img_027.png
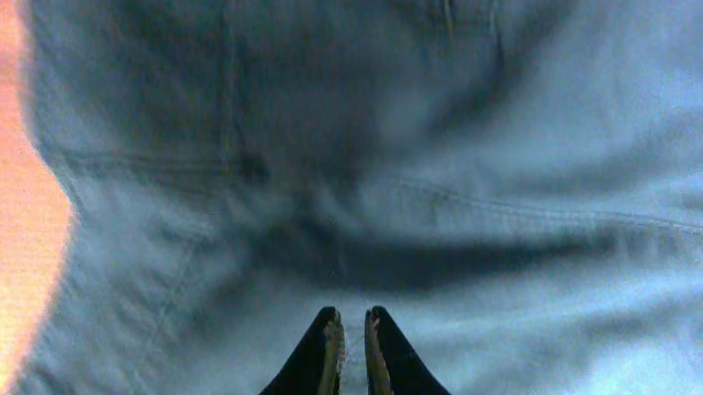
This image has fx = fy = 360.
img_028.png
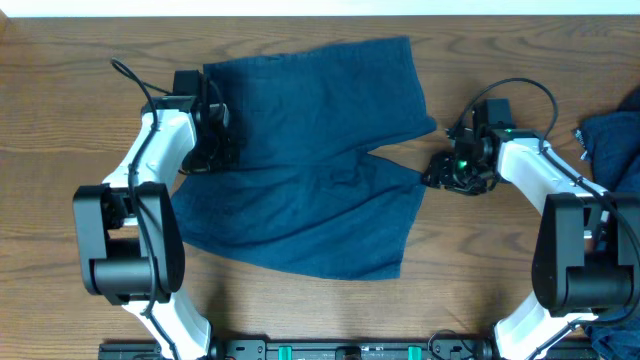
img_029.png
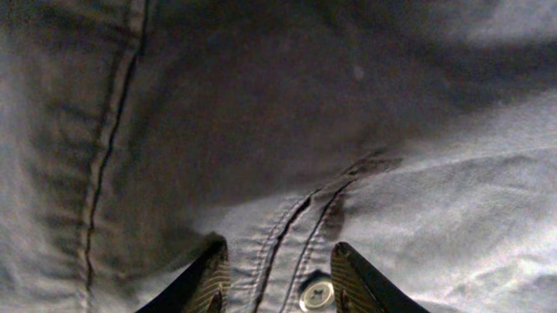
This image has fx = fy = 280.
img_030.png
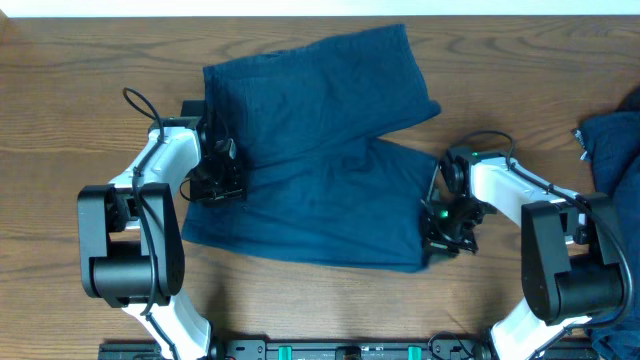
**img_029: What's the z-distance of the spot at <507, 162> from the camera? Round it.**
About 4 inches from the camera.

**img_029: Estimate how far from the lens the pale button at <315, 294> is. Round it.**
Roughly 5 inches.

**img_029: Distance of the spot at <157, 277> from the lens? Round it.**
I'd estimate 4 inches.

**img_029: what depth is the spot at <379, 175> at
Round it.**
The spot at <379, 175> sits about 4 inches away.

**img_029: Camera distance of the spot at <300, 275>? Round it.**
Looks like 4 inches.

